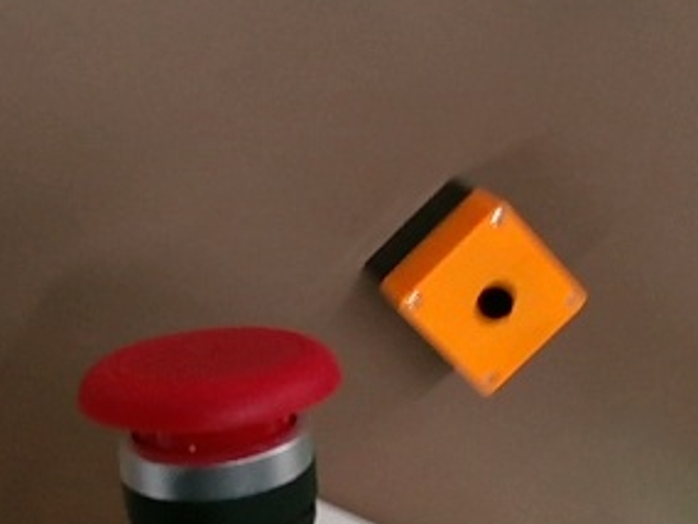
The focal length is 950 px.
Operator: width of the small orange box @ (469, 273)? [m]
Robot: Best guess: 0.098 m.
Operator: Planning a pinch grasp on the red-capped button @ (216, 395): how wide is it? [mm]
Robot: 37 mm or so.
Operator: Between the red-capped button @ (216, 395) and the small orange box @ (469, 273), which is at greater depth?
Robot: Looks like the small orange box.
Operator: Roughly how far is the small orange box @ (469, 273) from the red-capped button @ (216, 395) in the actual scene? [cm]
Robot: Approximately 35.7 cm.
